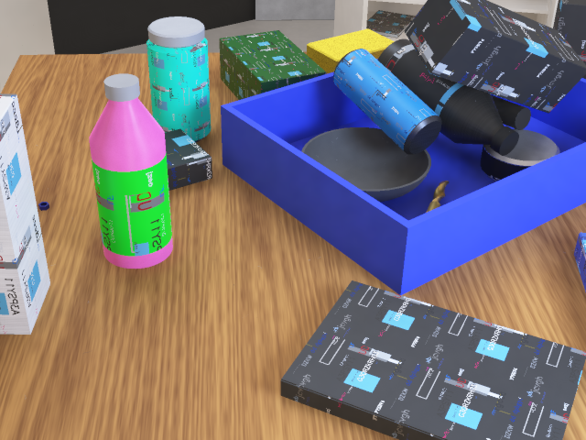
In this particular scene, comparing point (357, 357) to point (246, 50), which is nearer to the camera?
point (357, 357)

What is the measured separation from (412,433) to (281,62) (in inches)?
23.11

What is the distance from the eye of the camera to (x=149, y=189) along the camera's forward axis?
29.98 inches

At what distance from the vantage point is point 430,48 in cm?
88.7

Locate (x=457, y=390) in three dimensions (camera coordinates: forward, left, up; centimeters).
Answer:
(65.0, -12.8, -13.2)

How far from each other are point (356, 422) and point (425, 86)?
44.9 centimetres

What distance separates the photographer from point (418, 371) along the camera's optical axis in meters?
0.667

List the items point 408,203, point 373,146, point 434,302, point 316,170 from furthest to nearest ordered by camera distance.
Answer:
point 373,146
point 408,203
point 316,170
point 434,302

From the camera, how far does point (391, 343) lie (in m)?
0.694

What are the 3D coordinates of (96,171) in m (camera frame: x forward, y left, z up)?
(0.757, 0.178, 0.043)

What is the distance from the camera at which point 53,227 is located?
33.76 inches

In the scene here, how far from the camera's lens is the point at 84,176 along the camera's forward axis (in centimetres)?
94.4

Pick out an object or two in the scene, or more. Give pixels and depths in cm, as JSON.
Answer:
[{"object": "bowl", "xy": [369, 161], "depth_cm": 96.5}, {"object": "box", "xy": [495, 51], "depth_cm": 88.7}]

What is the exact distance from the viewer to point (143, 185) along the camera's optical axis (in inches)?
29.74

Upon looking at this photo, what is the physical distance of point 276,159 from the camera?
0.873m

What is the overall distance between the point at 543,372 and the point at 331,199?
26.0 centimetres

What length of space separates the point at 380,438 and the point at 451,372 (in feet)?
0.271

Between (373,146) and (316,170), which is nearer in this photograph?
(316,170)
